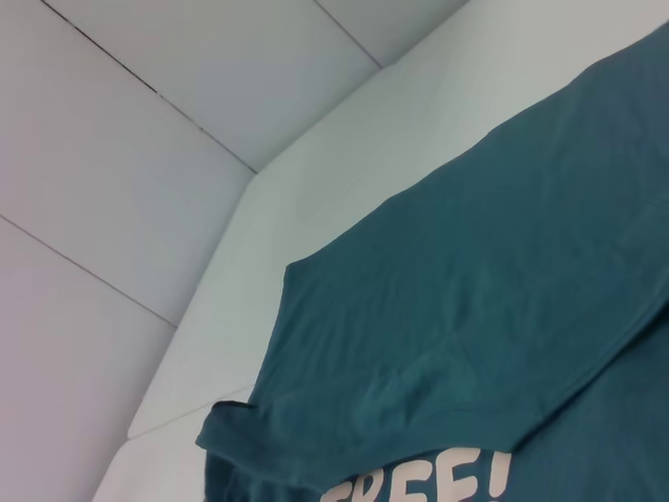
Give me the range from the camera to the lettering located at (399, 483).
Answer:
0.410 meters
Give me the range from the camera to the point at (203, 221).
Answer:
1.201 meters
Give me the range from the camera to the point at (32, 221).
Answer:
1.007 meters
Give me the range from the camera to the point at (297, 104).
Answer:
1.144 meters
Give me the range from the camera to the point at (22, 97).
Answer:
1.051 meters
